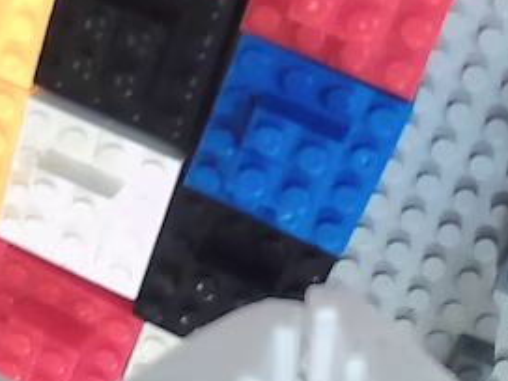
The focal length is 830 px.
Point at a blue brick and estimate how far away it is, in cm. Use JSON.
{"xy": [301, 137], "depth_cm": 15.2}
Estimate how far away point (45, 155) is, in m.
0.175
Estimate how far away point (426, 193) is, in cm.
17.7
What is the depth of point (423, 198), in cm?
17.8
